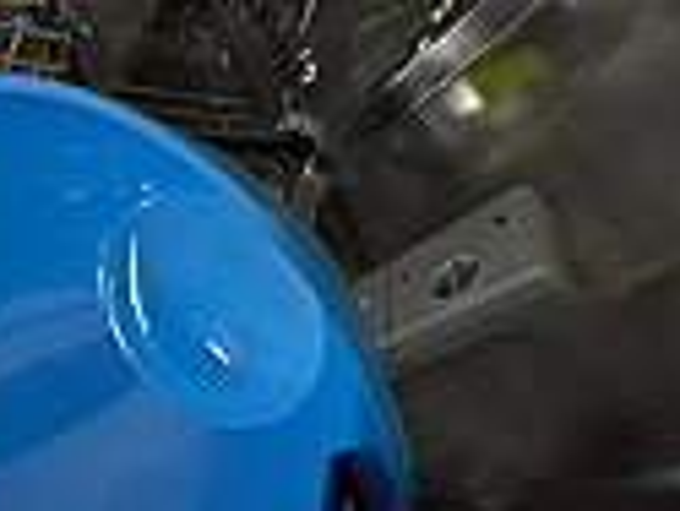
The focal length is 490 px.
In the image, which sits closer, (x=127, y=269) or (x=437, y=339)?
(x=127, y=269)

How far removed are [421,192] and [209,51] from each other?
377 millimetres

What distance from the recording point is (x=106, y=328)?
19.8 cm

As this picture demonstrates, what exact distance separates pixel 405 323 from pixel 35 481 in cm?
23.7

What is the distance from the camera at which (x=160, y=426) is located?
197mm

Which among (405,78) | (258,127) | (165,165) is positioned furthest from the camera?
(258,127)

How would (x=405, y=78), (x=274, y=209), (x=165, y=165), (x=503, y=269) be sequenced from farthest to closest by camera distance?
(x=405, y=78) → (x=503, y=269) → (x=165, y=165) → (x=274, y=209)

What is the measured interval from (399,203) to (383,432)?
1.396 ft

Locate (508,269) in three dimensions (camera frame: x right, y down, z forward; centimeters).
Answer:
(10.0, 0.8, 30.6)

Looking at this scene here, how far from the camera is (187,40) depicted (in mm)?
628

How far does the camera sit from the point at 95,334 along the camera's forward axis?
19.6 centimetres

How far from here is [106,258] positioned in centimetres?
18.7

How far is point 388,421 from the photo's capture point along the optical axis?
96mm

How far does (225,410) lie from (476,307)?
18.1 cm

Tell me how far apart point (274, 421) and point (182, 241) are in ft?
0.25

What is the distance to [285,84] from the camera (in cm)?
80.6

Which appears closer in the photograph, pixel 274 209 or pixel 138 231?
pixel 274 209

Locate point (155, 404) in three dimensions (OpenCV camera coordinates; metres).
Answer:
(-0.078, 0.063, 0.200)

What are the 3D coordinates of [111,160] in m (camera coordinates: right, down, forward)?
(-0.069, -0.029, 0.143)

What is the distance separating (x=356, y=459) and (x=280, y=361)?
85 mm

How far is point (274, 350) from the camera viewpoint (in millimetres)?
180

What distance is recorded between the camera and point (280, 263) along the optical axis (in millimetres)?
170

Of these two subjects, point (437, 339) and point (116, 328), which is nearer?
point (116, 328)
